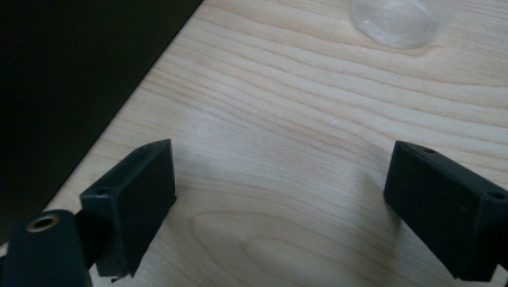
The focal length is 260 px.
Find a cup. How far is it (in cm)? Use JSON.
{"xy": [395, 20], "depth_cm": 14.6}
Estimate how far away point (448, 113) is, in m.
0.117
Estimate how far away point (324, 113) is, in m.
0.118
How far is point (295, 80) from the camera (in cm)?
12.7
